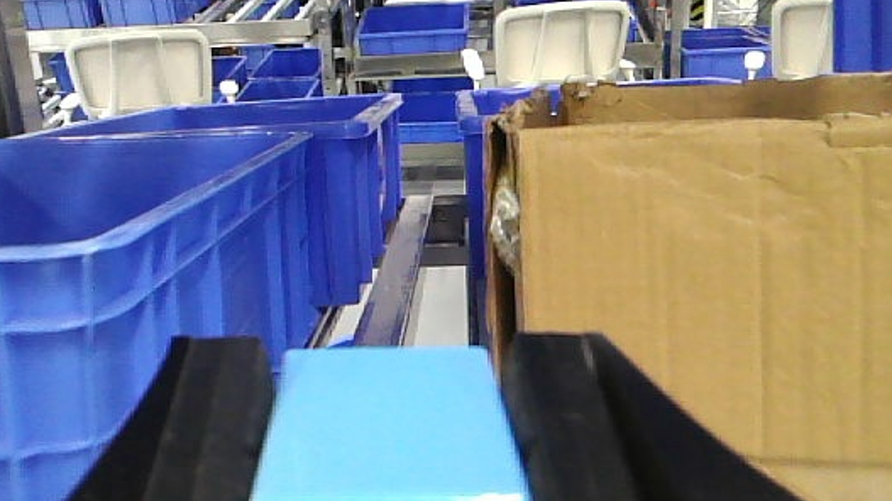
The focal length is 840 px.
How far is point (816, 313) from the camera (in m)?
0.377
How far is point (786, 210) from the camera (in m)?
0.374
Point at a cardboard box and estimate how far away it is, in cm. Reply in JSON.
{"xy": [721, 281], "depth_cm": 38.4}
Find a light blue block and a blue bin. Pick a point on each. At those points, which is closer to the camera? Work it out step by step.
Light blue block: at (391, 467), depth ≈ 8.8 cm
Blue bin: at (61, 281), depth ≈ 30.8 cm
Depths: 8.8 < 30.8
Answer: light blue block
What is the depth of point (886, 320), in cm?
37.1
